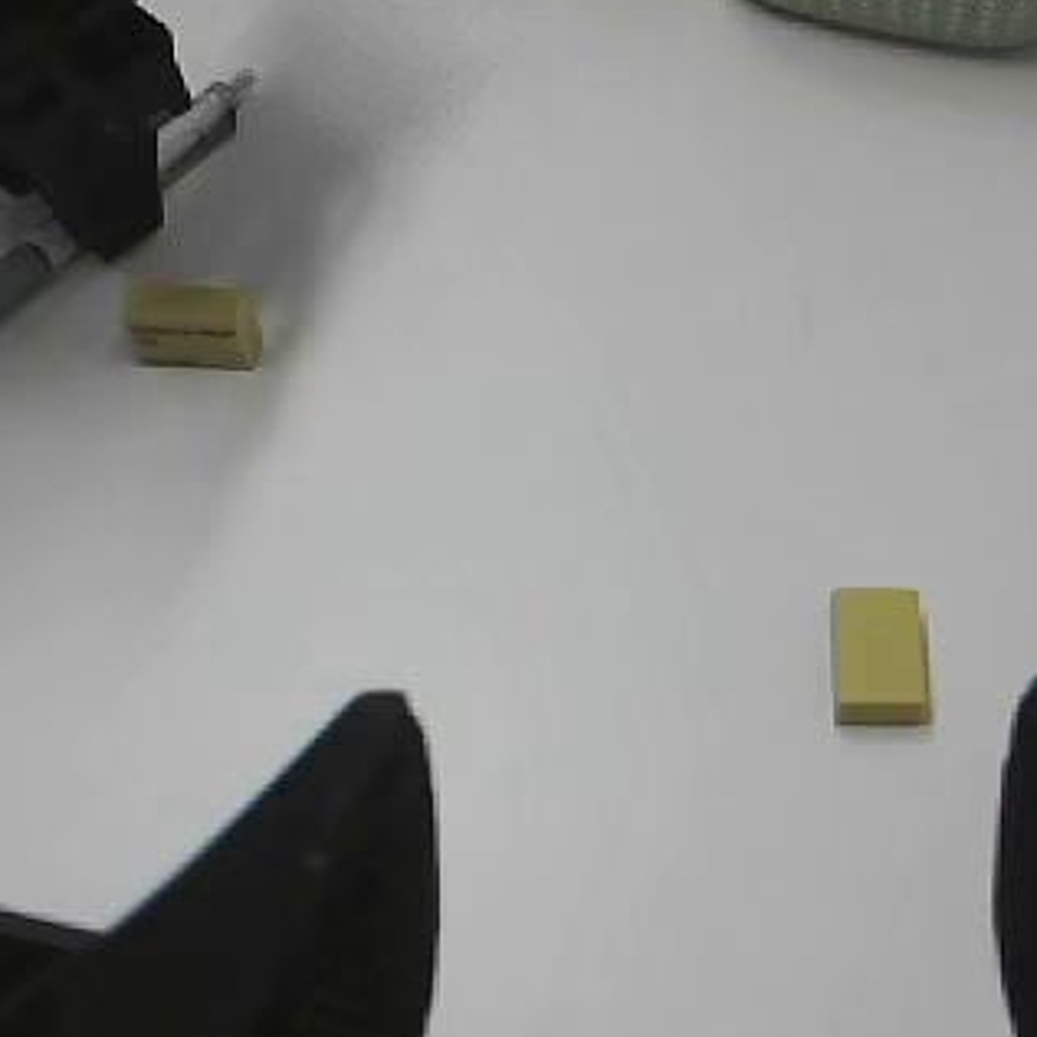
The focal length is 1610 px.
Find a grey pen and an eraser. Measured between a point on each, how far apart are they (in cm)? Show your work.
Grey pen: pixel (205, 126), depth ≈ 48.7 cm
Eraser: pixel (877, 625), depth ≈ 38.1 cm
Gap in the image plane ≈ 23.9 cm
Depth gap = 48.7 - 38.1 = 10.6 cm
Total distance = sqrt(gap in the image plane^2 + depth gap^2) = sqrt(23.9^2 + 10.6^2) = 26.1 cm
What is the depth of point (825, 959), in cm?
34.3
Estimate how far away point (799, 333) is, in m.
0.452
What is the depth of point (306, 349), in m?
0.443
